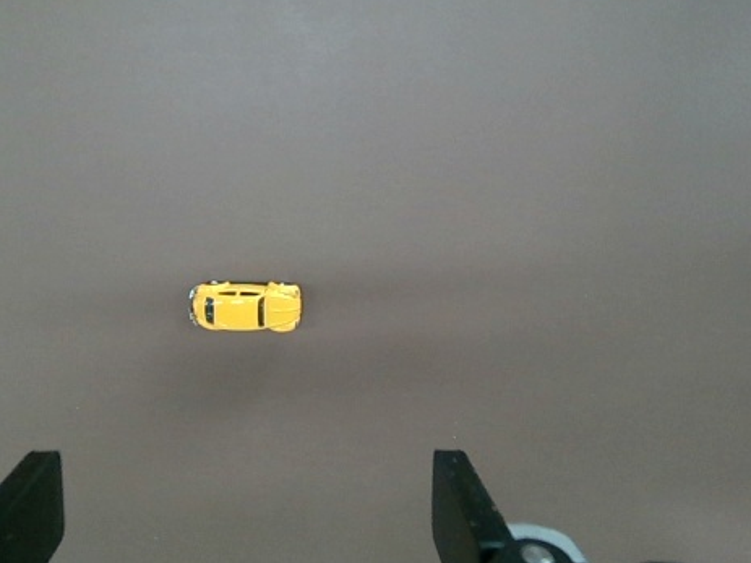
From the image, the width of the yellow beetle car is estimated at 4.5 cm.
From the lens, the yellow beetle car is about 59.8 cm away.
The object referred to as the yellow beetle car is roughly 10.7 cm long.
